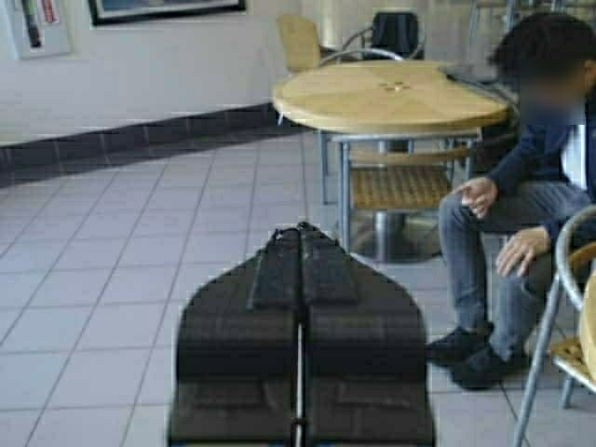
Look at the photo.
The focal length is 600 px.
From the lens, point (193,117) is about 374 cm away.
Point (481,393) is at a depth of 175 cm.
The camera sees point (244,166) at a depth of 338 cm.
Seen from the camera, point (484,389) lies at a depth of 176 cm.
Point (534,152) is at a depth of 177 cm.
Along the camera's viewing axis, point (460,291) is 182 cm out.
